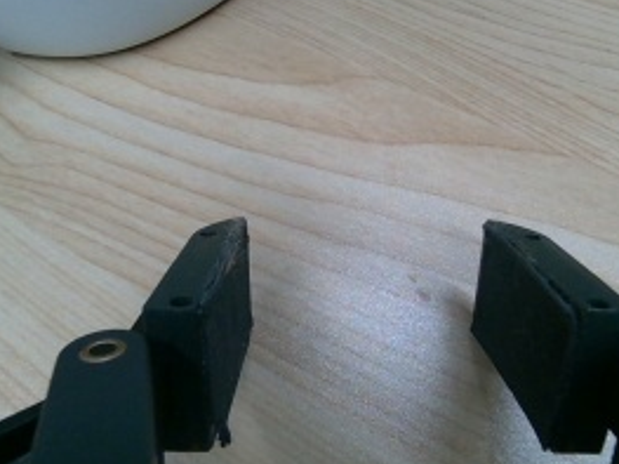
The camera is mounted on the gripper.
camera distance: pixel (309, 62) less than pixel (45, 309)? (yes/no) no
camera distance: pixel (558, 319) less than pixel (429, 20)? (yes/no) yes
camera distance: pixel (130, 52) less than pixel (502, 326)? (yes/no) no
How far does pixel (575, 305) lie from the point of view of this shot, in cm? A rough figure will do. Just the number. 6
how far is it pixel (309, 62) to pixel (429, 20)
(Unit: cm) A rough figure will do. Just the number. 4
